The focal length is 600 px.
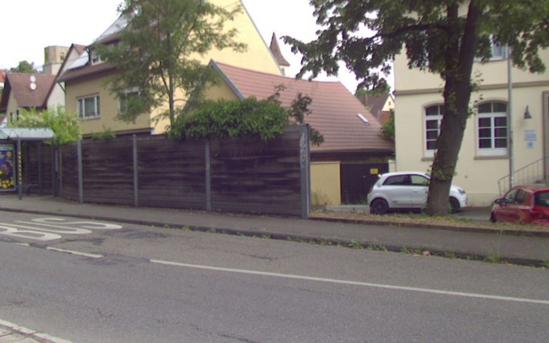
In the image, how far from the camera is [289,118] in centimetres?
1381

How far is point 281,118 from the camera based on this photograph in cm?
1382

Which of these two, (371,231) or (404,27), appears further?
(404,27)

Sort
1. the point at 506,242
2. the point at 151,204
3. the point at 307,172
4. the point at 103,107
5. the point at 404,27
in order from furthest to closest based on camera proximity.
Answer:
the point at 103,107 > the point at 151,204 > the point at 404,27 > the point at 307,172 > the point at 506,242

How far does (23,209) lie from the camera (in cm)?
1810

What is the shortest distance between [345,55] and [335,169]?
36.9ft

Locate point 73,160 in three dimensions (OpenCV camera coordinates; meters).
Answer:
(-6.89, -0.37, 19.84)

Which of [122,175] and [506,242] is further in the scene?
[122,175]

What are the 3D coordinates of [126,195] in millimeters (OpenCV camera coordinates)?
(-4443, 708, 17482)

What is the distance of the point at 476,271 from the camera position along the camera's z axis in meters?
8.19

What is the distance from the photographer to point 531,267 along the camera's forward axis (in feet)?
27.8

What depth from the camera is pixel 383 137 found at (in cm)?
3728

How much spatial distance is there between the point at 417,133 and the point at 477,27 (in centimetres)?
1192

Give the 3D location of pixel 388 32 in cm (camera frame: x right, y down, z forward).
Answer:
(280, -339, 1533)

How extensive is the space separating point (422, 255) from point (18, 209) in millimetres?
13523

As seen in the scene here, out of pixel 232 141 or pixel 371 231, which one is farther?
pixel 232 141

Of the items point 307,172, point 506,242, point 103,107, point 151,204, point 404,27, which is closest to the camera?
point 506,242

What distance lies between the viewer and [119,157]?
17709 millimetres

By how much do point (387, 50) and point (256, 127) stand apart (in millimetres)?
4892

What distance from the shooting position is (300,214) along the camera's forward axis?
1357cm

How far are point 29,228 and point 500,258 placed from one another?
34.5 feet

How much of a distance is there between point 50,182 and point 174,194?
395 inches

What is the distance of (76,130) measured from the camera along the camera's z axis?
2448 cm
